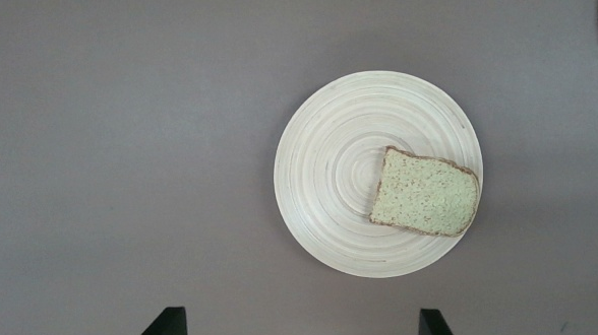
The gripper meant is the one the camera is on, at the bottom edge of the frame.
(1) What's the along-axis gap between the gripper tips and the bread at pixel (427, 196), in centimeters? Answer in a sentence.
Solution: To be level with the bread at pixel (427, 196), the gripper must still advance 40.5 centimeters.
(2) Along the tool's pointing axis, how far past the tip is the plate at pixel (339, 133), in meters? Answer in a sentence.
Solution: In the gripper's forward direction, the gap from the tips to the plate at pixel (339, 133) measures 0.431 meters.
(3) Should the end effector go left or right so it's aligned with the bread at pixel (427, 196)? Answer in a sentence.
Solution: With the gripper as reference, the bread at pixel (427, 196) sits to the right.
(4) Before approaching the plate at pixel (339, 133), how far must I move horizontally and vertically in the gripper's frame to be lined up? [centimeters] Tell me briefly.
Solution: The gripper should go 2.7 centimeters right and 9.8 centimeters up.
